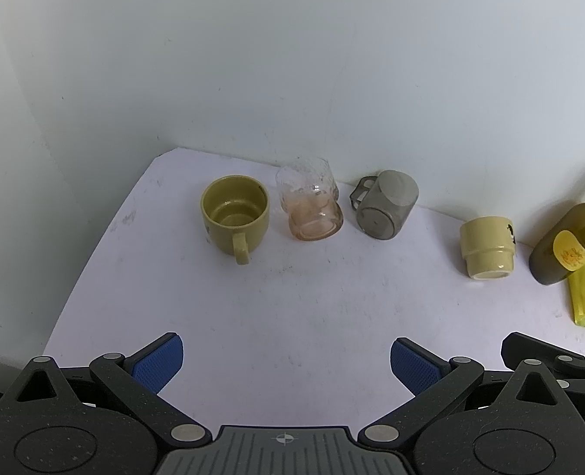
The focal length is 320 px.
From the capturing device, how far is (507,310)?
0.431 m

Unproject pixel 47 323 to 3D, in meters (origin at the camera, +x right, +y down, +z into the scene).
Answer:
(-0.729, 0.246, 0.735)

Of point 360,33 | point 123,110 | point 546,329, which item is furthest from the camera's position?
point 123,110

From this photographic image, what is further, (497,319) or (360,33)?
(497,319)

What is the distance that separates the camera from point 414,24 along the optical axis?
30.4 cm

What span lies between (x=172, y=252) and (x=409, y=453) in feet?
1.452

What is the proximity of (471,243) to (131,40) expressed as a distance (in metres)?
0.611

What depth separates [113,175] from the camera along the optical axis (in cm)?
69.5

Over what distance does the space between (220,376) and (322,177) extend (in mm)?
308

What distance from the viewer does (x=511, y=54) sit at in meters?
0.279

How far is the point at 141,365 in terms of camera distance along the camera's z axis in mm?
97

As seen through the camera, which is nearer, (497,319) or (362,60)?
(362,60)

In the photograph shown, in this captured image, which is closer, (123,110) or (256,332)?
(256,332)

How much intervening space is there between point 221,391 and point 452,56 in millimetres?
496

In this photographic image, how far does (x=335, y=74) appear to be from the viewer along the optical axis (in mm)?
396

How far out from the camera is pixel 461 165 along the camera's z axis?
1.449 ft

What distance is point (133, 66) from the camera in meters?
0.443

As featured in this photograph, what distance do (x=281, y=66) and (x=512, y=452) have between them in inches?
18.27

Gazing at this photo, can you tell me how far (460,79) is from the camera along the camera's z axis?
0.339 m

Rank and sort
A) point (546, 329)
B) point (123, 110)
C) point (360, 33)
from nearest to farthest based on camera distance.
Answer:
point (360, 33) < point (546, 329) < point (123, 110)

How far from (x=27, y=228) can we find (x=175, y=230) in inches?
20.15

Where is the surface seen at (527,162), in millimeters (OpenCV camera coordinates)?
(355, -119, 385)

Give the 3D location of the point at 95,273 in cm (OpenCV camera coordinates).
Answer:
(-29.7, 5.1, 42.1)
